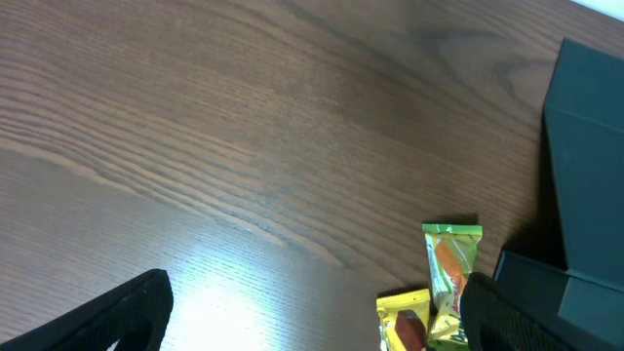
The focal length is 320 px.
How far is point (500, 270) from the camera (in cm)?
32.9
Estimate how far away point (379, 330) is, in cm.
32.6
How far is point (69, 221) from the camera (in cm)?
31.2
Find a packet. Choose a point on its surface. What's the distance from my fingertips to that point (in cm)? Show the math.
Where the fingertips would meet: pixel (311, 287), depth ≈ 9.5 cm
Packet: pixel (402, 308), depth ≈ 31.5 cm
Forward = object depth − fingertip depth = 31.5 − 9.5 = 22.0 cm
Right of the fingertips ≈ 8.9 cm
Down from the fingertips ≈ 9.9 cm
Straight-line distance = √(forward² + right² + down²) = √(22.0² + 8.9² + 9.9²) = 25.7 cm
